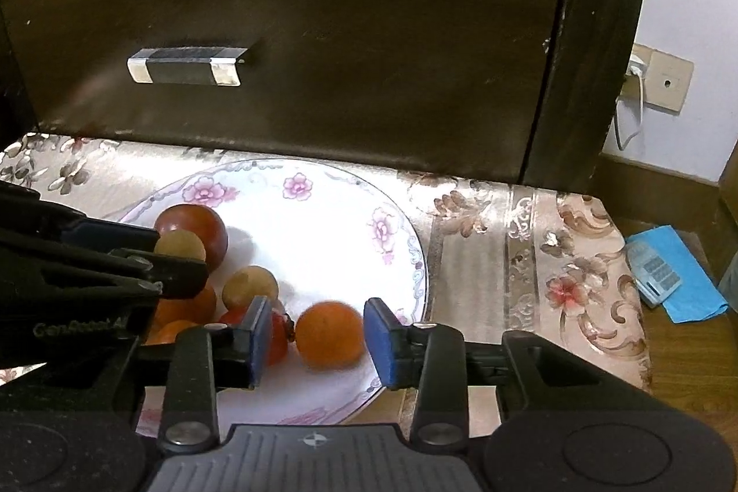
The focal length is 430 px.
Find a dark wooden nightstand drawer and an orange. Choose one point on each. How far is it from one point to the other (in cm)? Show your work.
Dark wooden nightstand drawer: pixel (287, 25), depth ~ 23.7 cm
Orange: pixel (329, 333), depth ~ 17.2 cm
Gap in the image plane ~ 16.0 cm
Depth gap = 23.7 - 17.2 = 6.5 cm
Total distance = sqrt(gap in the image plane**2 + depth gap**2) = sqrt(16.0**2 + 6.5**2) = 17.3 cm
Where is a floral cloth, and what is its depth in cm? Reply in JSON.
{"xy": [547, 258], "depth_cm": 22.5}
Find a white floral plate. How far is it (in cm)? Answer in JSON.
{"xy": [327, 212], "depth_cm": 24.8}
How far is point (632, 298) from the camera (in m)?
0.194
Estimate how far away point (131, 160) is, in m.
0.325
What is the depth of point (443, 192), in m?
0.260
